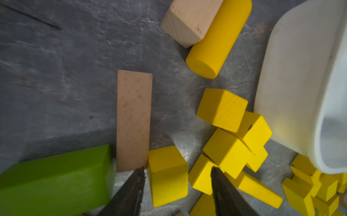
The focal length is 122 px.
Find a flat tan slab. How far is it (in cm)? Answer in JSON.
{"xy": [134, 119], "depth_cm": 9.4}
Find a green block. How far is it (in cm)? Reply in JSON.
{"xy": [55, 180], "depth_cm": 7.0}
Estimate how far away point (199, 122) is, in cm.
13.2
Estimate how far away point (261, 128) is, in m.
0.121
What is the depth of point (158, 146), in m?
0.121
